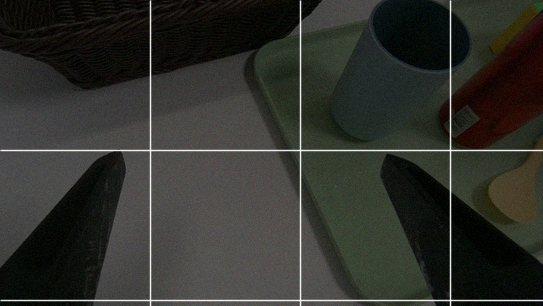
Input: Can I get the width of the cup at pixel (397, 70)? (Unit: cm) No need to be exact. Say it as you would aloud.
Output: seven centimetres
